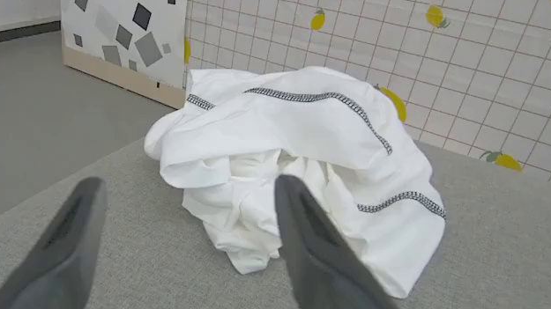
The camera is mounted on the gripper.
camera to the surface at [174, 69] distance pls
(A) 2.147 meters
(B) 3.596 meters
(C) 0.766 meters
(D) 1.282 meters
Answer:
D
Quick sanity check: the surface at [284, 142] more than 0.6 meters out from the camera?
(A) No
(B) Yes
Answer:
A
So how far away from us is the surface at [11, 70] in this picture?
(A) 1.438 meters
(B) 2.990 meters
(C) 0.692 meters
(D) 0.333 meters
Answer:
A
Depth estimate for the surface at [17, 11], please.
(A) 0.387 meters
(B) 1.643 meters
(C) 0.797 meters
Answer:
B
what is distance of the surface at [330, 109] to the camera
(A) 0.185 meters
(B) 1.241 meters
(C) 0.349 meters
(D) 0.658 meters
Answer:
C
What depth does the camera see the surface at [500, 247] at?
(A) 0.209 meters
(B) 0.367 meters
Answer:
B
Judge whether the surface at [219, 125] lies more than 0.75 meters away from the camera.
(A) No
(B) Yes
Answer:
A
